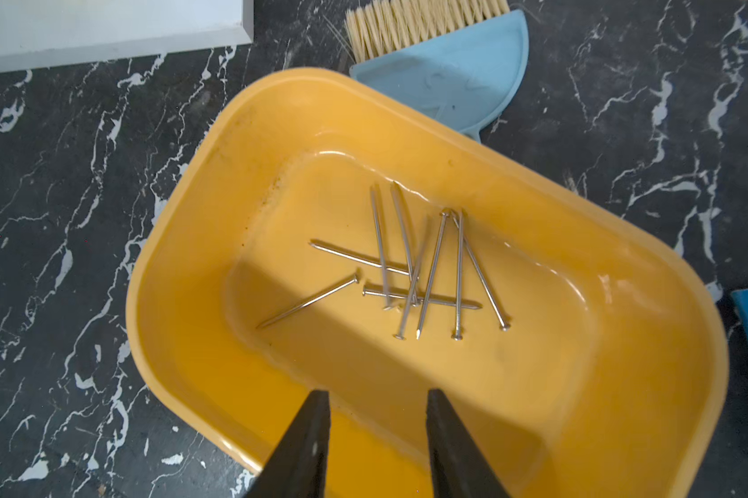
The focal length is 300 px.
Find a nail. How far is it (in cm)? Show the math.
Pixel: (352, 279)
Opposite edges: (259, 329), (359, 275)
Size in pixels = sqrt((359 - 259)^2 + (329 - 275)^2) = 114 px
Real size: about 7.3 cm
Depth = focal length * real size / size in pixels = 300 * 7.3 / 114 = 19.2 cm
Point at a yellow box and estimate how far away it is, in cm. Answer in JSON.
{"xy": [587, 394], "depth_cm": 17.0}
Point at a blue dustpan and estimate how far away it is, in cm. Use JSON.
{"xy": [453, 76], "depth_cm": 21.0}
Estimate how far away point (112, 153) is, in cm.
23.4
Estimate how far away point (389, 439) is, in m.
0.181
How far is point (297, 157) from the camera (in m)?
0.211
